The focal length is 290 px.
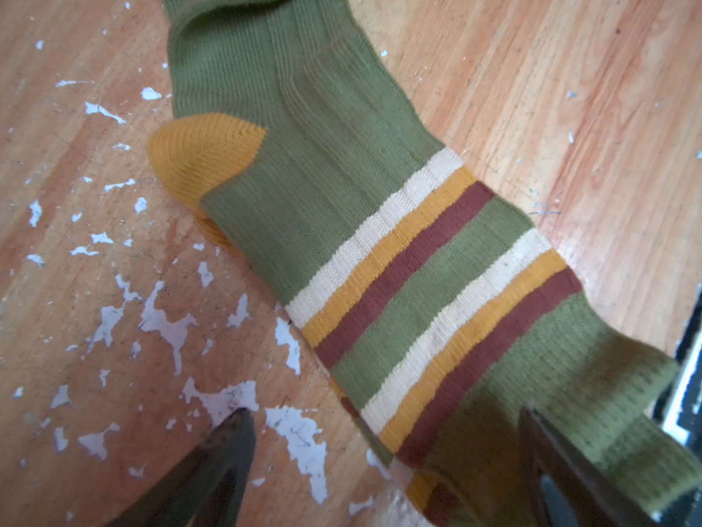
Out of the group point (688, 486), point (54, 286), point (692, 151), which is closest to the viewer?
point (688, 486)

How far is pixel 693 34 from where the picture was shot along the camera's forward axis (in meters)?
0.116

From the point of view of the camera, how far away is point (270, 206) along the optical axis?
119 mm

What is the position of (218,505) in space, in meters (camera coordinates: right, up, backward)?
(-0.035, -0.061, -0.086)

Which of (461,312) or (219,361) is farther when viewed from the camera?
(219,361)

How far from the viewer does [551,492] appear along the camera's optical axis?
3.03 inches

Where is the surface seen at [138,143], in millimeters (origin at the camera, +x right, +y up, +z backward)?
(-98, 53, -148)

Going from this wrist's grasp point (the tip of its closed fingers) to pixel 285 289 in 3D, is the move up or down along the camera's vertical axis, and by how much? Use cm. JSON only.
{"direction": "up", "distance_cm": 3.9}

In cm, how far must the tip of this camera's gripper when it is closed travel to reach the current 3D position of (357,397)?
1.8

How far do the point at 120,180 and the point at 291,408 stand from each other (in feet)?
0.406

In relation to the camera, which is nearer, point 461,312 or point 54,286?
point 461,312

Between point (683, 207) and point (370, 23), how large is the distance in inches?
6.22

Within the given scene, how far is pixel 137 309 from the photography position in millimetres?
138

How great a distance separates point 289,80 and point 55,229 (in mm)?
124

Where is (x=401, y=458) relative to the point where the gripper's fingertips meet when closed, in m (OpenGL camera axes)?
(0.010, -0.019, -0.014)

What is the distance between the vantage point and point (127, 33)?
6.15 inches

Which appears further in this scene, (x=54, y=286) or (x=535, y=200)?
(x=54, y=286)

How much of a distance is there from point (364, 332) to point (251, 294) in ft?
0.171

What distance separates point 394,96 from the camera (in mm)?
120

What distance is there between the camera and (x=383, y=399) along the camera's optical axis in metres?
0.111

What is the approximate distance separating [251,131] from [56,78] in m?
0.112

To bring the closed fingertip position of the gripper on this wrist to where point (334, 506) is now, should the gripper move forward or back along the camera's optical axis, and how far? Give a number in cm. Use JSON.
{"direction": "forward", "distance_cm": 2.3}

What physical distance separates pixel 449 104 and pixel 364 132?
0.043 metres

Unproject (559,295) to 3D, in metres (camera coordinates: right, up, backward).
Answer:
(0.080, -0.011, -0.105)

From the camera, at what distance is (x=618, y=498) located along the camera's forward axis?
58 mm

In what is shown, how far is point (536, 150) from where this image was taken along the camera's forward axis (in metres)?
0.121

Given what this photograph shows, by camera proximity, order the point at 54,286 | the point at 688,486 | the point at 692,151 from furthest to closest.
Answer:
the point at 54,286
the point at 692,151
the point at 688,486
